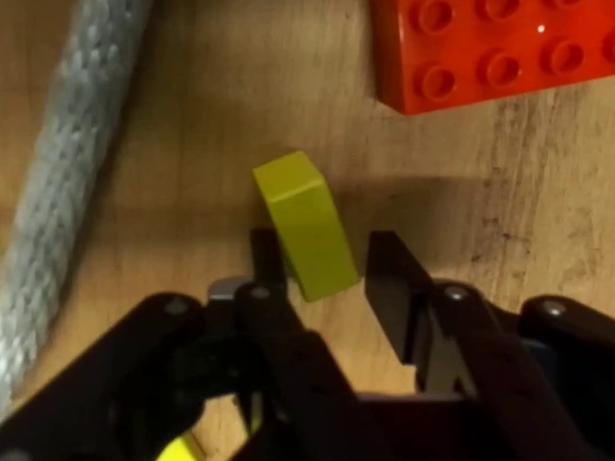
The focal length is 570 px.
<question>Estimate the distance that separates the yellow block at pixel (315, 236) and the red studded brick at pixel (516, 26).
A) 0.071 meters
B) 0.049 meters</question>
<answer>A</answer>
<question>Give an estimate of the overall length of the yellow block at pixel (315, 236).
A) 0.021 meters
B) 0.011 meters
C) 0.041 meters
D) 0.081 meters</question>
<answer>C</answer>
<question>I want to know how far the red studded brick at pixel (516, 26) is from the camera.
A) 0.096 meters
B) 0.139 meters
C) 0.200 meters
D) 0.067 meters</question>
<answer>B</answer>
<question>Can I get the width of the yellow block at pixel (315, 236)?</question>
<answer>0.017 meters</answer>
